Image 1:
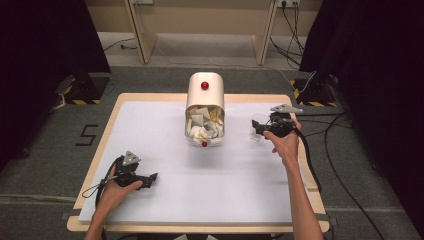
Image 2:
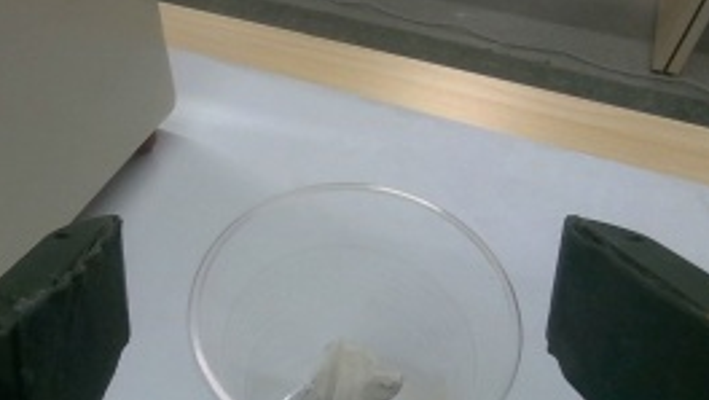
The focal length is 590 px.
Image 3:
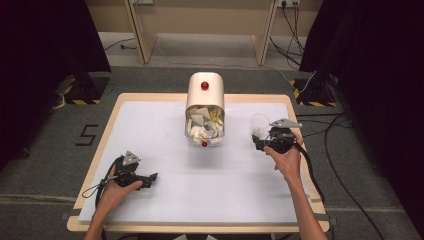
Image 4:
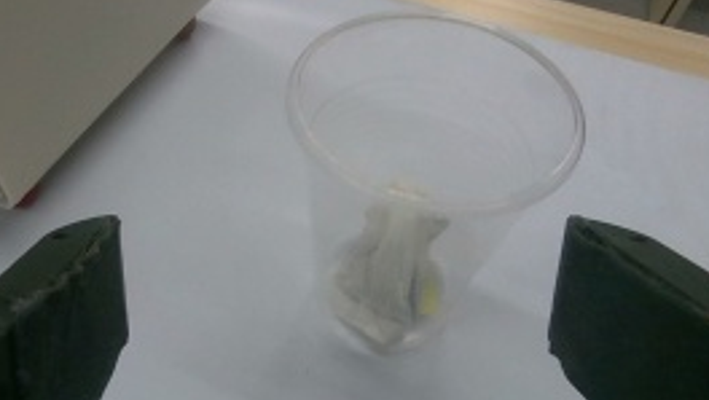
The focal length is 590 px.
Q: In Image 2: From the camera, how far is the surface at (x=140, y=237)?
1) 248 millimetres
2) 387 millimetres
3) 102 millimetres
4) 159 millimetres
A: 1) 248 millimetres
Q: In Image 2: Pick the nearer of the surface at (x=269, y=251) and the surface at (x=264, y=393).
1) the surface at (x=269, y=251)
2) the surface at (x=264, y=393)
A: 1) the surface at (x=269, y=251)
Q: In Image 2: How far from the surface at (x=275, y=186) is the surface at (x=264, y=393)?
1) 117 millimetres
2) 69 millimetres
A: 1) 117 millimetres
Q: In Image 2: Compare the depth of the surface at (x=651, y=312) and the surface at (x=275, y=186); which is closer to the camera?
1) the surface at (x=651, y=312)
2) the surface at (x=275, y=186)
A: 1) the surface at (x=651, y=312)
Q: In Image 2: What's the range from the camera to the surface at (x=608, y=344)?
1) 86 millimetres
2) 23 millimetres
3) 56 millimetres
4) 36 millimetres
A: 1) 86 millimetres
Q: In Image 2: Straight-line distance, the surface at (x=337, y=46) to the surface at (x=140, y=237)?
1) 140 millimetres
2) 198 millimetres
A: 2) 198 millimetres
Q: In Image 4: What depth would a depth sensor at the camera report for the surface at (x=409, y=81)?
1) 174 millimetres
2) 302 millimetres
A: 1) 174 millimetres
